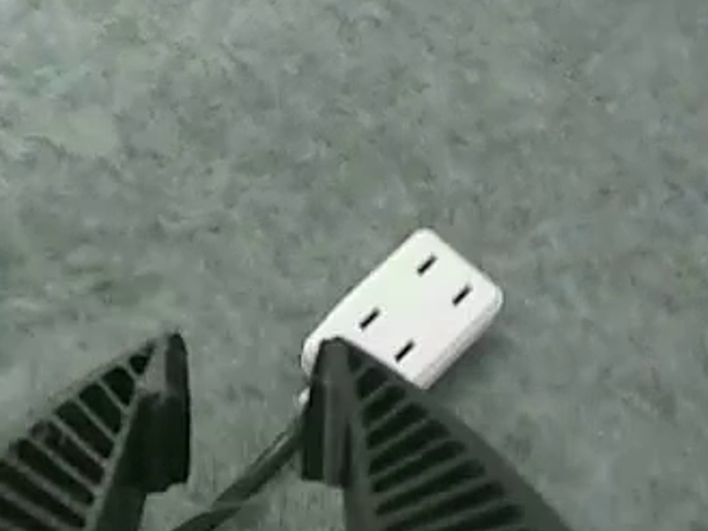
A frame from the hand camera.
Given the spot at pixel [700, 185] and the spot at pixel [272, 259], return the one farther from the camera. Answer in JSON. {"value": "spot at pixel [700, 185]"}
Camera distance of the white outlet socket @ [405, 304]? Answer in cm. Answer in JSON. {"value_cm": 26.4}
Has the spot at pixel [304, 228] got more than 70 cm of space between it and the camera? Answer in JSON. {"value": false}
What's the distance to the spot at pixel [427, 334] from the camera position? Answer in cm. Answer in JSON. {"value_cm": 26.1}
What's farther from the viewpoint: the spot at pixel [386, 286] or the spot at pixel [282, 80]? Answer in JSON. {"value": "spot at pixel [282, 80]"}
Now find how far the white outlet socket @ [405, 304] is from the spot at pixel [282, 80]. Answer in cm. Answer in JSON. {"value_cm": 9.6}
